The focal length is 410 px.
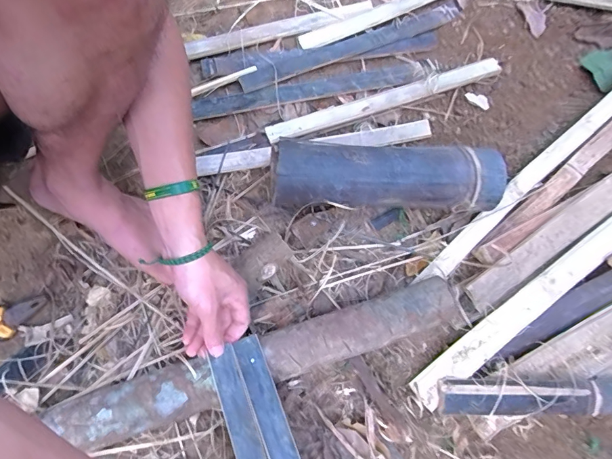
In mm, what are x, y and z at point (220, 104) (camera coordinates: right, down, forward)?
(-138, -200, 635)

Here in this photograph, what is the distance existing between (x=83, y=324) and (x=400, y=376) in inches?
16.50

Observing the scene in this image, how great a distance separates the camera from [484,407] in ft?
1.74

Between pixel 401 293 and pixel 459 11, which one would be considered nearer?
pixel 401 293

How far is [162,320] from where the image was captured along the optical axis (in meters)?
0.51

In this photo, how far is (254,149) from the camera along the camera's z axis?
0.60 metres

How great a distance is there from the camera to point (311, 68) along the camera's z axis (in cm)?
66.2

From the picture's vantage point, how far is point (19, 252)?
52.0 centimetres

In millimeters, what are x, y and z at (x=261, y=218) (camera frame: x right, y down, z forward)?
(-67, -17, 592)

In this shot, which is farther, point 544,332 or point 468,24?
point 468,24

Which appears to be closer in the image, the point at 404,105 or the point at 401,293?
the point at 401,293

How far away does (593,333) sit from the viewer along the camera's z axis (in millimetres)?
600

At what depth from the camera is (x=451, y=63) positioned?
720 millimetres

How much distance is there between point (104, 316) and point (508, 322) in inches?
21.00

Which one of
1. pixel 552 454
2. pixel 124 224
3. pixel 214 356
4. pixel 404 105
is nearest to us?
pixel 214 356

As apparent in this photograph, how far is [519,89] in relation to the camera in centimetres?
71.4

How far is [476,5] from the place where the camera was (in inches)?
29.77

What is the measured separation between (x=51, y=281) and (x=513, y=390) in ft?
2.01

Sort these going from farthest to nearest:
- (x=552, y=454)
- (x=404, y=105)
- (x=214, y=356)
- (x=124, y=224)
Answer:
(x=404, y=105)
(x=552, y=454)
(x=124, y=224)
(x=214, y=356)

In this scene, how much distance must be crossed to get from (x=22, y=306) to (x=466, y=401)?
56.9 centimetres

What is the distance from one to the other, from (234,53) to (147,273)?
1.280 ft

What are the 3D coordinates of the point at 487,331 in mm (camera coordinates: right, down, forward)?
(236, 134, 570)

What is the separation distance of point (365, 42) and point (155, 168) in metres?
0.48
